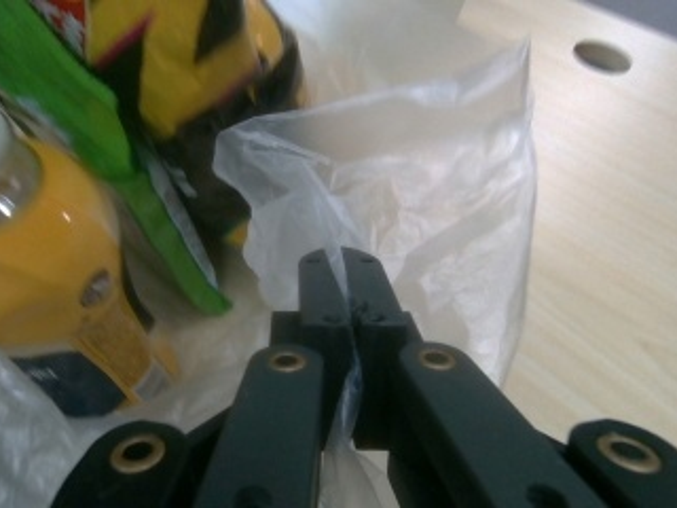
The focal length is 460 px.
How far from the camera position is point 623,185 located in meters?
0.341

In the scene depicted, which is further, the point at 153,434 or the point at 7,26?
the point at 7,26

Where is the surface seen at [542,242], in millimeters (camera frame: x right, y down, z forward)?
(127, -7, 302)

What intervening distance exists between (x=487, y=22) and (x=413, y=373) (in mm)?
458

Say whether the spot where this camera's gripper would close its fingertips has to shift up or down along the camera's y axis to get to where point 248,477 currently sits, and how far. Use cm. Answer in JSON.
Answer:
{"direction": "down", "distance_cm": 1.7}

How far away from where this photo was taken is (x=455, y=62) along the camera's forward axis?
1.307 feet

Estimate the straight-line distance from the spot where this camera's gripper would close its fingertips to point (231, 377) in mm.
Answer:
133

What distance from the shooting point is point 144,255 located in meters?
0.239

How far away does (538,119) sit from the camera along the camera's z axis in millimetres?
371

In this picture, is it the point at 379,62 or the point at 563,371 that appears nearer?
the point at 563,371

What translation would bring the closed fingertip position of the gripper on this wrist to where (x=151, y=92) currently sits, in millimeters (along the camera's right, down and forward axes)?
(-51, -53, 13)

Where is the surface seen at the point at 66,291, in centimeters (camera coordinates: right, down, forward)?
(-6.9, 0.9, 11.1)

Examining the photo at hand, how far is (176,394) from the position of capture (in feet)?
0.693

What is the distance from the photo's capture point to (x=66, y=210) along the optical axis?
107 mm

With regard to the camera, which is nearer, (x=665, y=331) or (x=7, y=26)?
(x=7, y=26)

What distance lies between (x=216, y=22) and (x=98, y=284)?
0.075 m

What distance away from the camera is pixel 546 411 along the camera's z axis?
241 mm

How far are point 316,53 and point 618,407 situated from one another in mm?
317

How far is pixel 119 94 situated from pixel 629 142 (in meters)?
0.373

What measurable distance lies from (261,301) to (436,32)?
30.9 centimetres

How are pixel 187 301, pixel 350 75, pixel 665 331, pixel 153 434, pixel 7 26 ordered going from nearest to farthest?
pixel 153 434, pixel 7 26, pixel 187 301, pixel 665 331, pixel 350 75

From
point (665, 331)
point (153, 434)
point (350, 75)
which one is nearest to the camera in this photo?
point (153, 434)

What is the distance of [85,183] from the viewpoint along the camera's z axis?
118mm

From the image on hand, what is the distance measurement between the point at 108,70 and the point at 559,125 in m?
0.344

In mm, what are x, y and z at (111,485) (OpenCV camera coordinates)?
(-25, 26, 48)

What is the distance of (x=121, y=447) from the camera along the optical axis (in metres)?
0.054

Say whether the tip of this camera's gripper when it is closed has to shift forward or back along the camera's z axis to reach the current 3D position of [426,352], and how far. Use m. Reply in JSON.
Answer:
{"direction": "back", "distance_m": 0.038}
